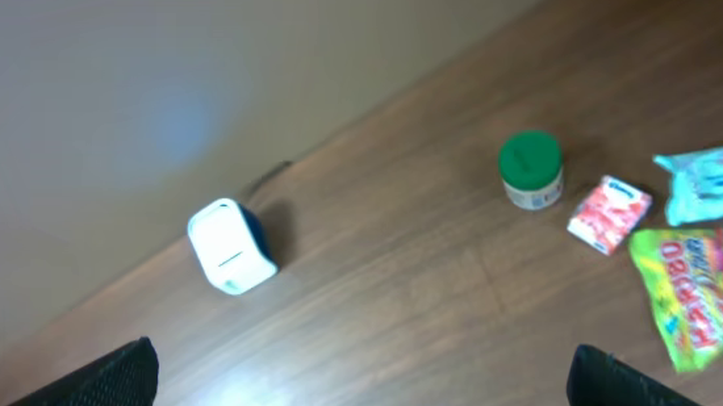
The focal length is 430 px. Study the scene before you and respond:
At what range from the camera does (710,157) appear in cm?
44.6

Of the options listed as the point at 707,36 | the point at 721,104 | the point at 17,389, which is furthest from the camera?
the point at 17,389

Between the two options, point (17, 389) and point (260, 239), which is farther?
point (17, 389)

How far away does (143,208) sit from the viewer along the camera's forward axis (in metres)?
0.685

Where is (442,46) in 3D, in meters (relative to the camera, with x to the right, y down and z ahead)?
(0.122, -0.236, 0.644)

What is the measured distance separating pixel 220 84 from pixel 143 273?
41.7 centimetres

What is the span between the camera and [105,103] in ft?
1.704

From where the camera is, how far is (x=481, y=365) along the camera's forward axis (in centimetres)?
48.2

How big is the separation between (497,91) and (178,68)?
16.96 inches

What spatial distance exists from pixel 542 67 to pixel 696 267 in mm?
323

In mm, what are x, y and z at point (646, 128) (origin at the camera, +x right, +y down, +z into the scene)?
(343, -90, 510)

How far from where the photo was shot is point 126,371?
0.083 metres

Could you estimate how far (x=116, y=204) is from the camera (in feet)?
2.153

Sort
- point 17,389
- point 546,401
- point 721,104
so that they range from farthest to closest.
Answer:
point 17,389, point 721,104, point 546,401

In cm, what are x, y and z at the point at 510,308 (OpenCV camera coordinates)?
(17.4, 12.2, 49.3)

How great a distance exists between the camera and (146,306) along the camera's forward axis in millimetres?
740

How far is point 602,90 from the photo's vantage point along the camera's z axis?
552 mm

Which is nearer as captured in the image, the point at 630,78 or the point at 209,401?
the point at 630,78

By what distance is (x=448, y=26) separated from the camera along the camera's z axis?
24.35 inches

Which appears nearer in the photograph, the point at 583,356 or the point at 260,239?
the point at 583,356

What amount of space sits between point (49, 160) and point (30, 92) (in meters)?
0.111

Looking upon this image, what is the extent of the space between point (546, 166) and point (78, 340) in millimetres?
846

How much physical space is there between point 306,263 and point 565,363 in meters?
0.362
